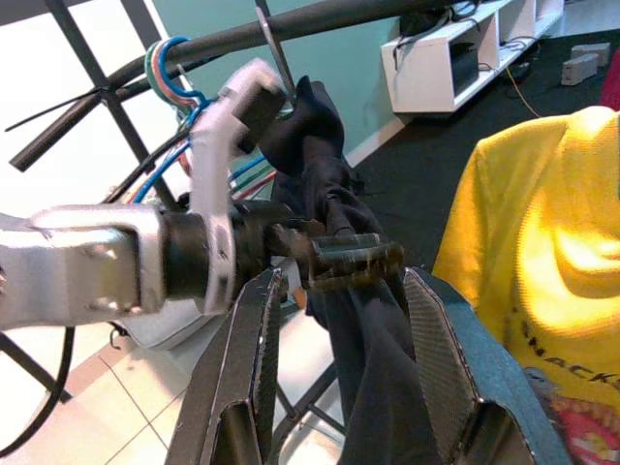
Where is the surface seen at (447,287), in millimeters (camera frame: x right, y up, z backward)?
(33, -15, -92)

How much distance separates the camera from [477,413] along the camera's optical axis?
6.5cm

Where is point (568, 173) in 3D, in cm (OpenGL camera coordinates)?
(16.9, 3.4, -25.1)

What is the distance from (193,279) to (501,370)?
0.164 metres

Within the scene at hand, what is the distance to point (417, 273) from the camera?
9.9 centimetres

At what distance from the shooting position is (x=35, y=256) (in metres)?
0.168

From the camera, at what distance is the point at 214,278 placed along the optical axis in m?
0.205

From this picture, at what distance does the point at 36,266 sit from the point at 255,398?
15.0 centimetres

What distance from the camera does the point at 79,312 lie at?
18.1 centimetres

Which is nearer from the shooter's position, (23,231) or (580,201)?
(23,231)

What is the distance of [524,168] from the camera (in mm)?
280

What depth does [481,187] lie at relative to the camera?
309mm

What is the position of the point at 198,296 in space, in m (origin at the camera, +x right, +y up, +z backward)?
(-0.061, -0.039, -0.212)

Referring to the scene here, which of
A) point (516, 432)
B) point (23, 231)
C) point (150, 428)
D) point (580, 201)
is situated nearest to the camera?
point (516, 432)

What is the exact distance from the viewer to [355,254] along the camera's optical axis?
22.8 centimetres

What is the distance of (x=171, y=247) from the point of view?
197 millimetres

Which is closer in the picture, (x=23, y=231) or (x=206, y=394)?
(x=206, y=394)

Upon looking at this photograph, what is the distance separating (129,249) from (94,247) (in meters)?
0.015

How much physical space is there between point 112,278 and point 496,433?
0.569 feet

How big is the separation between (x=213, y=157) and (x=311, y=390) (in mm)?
775

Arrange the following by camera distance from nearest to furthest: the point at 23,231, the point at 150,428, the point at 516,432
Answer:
the point at 516,432 < the point at 23,231 < the point at 150,428

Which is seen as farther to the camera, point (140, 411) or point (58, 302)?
point (140, 411)
